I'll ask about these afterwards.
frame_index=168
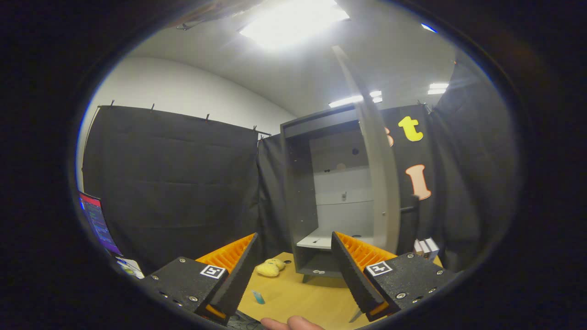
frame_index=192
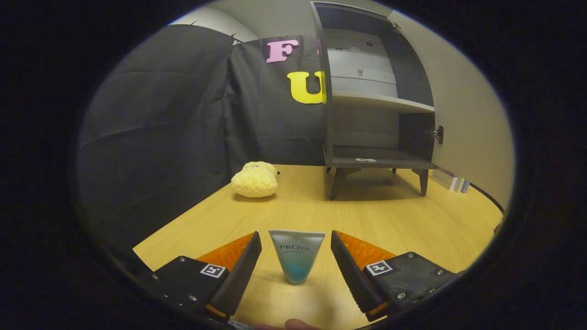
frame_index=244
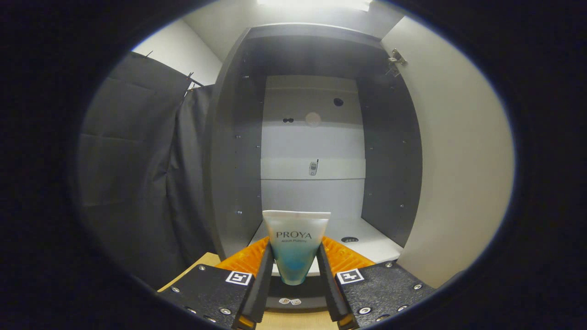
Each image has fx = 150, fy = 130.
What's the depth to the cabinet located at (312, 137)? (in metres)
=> 0.449 meters
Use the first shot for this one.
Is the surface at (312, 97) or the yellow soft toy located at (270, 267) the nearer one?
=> the yellow soft toy located at (270, 267)
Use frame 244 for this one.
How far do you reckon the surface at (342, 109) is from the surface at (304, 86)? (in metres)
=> 0.164 meters
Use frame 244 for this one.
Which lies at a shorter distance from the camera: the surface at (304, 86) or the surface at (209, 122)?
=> the surface at (209, 122)
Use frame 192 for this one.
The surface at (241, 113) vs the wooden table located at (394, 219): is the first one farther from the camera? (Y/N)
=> Y
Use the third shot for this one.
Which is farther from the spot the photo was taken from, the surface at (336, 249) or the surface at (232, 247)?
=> the surface at (232, 247)
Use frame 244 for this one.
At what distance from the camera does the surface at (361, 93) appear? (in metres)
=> 0.428 meters
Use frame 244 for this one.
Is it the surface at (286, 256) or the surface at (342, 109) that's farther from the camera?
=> the surface at (342, 109)
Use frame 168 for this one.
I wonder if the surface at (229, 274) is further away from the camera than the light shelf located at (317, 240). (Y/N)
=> N
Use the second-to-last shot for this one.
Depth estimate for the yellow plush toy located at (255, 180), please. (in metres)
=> 0.391 meters
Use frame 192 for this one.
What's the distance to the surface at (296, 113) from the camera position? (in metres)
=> 0.845 meters
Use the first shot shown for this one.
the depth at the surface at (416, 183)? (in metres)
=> 0.820 meters
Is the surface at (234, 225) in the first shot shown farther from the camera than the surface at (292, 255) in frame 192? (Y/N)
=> Y
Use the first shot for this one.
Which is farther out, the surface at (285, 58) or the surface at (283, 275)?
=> the surface at (285, 58)
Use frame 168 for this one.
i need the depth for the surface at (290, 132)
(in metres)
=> 0.655 meters
